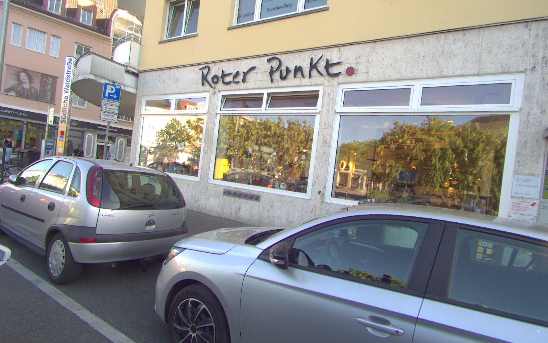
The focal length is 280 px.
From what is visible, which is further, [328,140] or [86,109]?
[86,109]

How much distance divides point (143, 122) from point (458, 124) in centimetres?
955

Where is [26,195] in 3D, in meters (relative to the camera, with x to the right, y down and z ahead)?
(-3.29, 0.21, 3.73)

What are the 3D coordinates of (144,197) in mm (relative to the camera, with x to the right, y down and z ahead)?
(-1659, 221, 3572)

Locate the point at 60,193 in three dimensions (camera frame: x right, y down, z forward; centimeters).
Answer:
(-280, 19, 368)

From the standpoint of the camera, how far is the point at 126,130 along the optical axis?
84.4ft

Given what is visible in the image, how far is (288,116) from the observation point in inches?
278

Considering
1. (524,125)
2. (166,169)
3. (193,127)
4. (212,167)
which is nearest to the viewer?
(524,125)

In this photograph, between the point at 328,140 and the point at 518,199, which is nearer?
the point at 518,199

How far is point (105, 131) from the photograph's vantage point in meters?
24.7

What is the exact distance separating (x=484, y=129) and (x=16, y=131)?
34.6 metres

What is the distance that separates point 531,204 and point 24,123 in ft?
95.5

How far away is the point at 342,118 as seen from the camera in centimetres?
665

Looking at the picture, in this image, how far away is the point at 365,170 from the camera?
1130cm

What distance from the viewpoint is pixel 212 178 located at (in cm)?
824

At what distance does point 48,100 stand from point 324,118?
82.4 feet

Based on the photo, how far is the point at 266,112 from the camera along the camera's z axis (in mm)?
7282

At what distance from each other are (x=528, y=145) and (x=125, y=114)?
658 inches

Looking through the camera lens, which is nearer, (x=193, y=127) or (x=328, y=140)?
(x=328, y=140)

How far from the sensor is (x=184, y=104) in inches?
459

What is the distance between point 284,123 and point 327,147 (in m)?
8.38

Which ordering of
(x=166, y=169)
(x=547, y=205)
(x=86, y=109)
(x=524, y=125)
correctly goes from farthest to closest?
1. (x=86, y=109)
2. (x=166, y=169)
3. (x=547, y=205)
4. (x=524, y=125)

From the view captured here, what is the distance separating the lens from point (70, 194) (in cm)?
340
